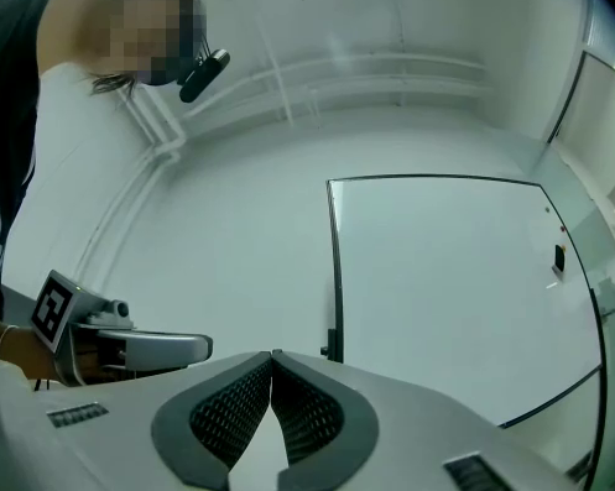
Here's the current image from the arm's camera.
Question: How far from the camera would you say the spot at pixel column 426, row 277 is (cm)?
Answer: 46.3 cm.

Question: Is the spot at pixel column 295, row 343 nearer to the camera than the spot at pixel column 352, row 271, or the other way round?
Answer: The spot at pixel column 352, row 271.

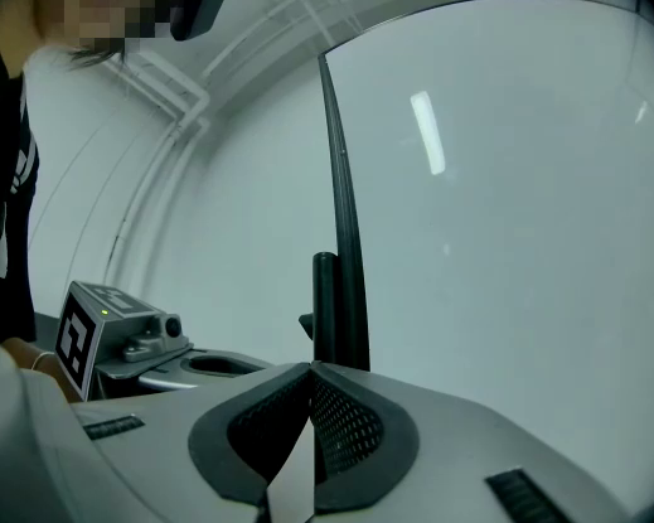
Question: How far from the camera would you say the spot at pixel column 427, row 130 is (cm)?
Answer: 51.7 cm.

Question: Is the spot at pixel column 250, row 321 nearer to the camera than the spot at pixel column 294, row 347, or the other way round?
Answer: The spot at pixel column 294, row 347.

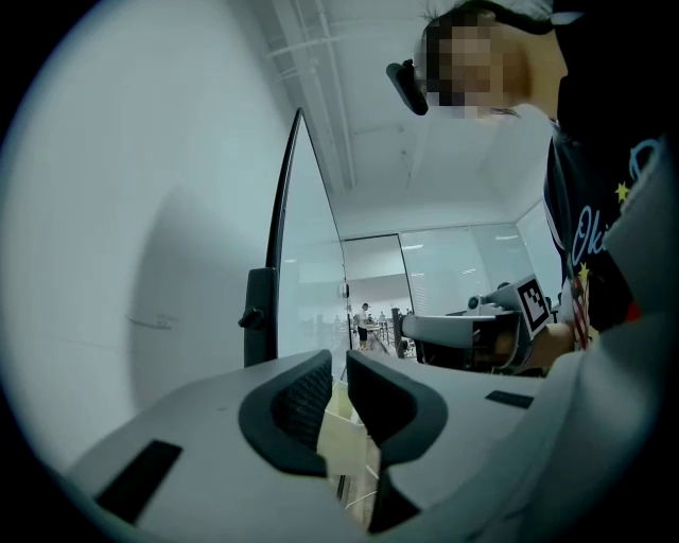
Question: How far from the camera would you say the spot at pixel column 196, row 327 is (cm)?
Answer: 34.1 cm.

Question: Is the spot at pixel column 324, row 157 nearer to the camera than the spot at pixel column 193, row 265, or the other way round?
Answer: The spot at pixel column 193, row 265.

